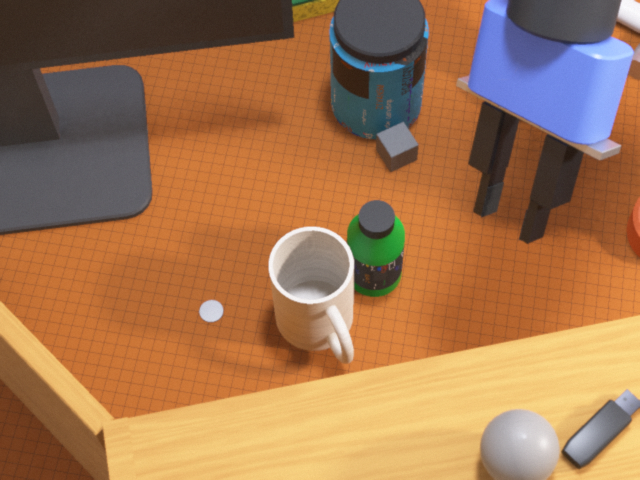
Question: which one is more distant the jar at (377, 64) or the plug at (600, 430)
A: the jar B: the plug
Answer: A

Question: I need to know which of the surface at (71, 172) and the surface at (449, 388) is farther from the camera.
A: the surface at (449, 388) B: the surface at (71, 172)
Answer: B

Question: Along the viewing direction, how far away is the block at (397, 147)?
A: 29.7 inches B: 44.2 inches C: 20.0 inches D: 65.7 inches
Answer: B

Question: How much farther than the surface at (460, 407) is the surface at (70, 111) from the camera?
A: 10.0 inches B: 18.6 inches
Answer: B

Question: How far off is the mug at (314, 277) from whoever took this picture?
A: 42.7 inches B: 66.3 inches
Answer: A

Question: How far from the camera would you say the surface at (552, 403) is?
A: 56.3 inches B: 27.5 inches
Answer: B

